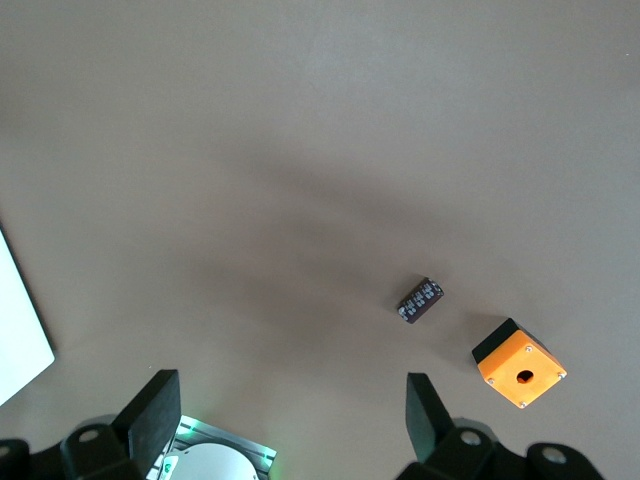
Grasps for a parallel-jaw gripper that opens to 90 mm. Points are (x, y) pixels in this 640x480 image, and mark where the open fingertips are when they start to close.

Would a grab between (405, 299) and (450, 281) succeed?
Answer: No

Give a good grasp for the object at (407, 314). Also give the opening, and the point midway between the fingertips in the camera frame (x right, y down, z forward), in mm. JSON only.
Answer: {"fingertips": [[396, 285], [443, 309]], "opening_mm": 74, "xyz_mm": [133, 77, 530]}

